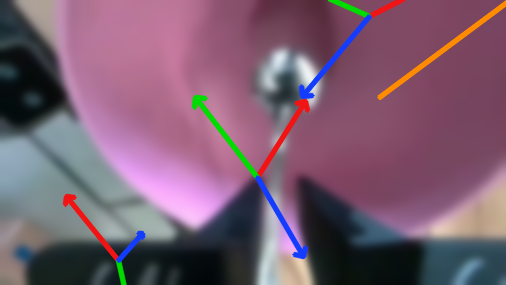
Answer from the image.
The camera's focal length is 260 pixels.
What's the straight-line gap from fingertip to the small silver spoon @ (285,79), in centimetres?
Approximately 5.0 cm

